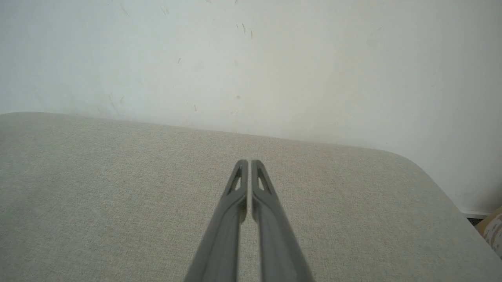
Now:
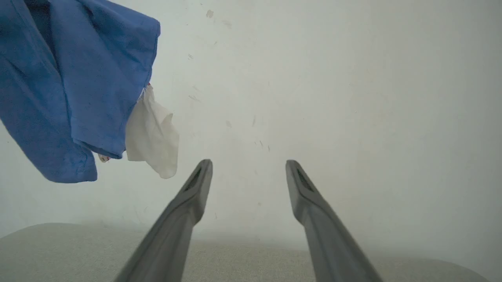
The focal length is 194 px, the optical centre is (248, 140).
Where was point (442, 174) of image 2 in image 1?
[408, 78]
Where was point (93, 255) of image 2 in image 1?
[75, 132]
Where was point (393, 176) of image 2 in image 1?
[365, 76]
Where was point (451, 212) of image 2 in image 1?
[405, 115]
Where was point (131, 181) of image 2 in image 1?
[102, 69]
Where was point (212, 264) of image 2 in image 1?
[193, 139]
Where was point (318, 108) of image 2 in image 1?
out of view
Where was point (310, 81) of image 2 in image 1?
out of view
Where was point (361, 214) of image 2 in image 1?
[329, 111]
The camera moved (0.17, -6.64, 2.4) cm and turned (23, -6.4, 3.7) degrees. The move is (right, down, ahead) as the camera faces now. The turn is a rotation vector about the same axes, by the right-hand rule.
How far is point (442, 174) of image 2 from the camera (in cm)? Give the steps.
Same point in image 1: (408, 78)
Lens distortion: too large to triangulate
Estimated depth: about 39.2 cm
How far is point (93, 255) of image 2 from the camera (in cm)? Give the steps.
Same point in image 1: (75, 132)
Lens distortion: too large to triangulate
Estimated depth: about 37.7 cm
